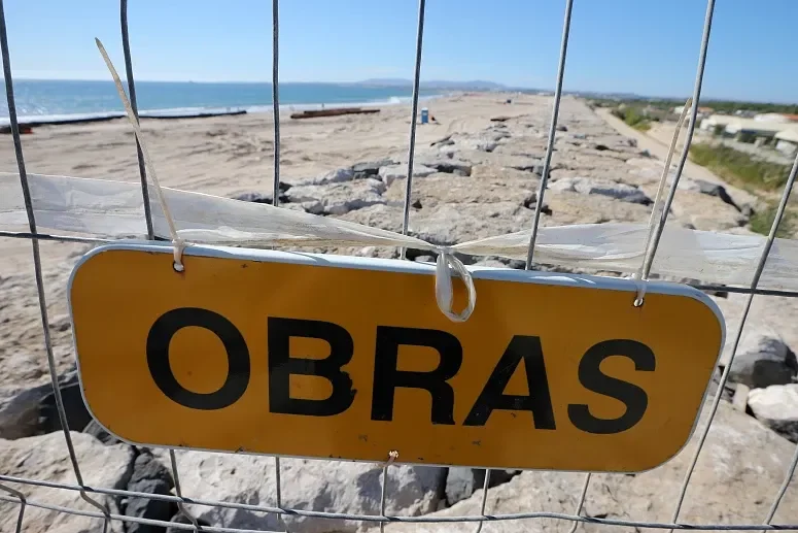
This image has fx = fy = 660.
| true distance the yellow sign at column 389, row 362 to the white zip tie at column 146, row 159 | 27.9 cm |
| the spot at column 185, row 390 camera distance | 62.8 cm |
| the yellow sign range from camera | 61.5 cm |
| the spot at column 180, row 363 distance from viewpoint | 61.7 cm |
